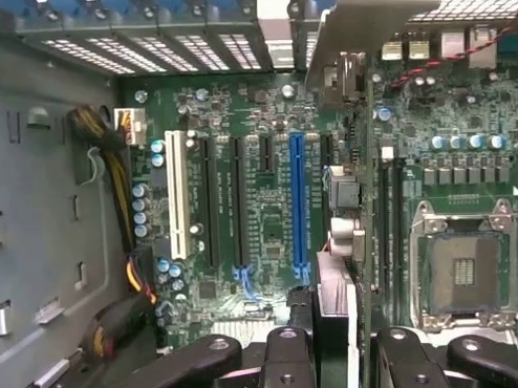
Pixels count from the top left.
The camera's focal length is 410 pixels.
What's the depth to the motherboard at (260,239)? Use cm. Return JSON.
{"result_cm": 28.9}

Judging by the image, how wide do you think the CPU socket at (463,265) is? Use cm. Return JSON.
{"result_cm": 7.7}

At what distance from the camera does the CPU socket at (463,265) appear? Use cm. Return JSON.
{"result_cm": 29.2}

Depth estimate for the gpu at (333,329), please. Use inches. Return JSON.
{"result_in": 4.6}

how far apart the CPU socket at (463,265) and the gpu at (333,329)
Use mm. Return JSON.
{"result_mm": 202}

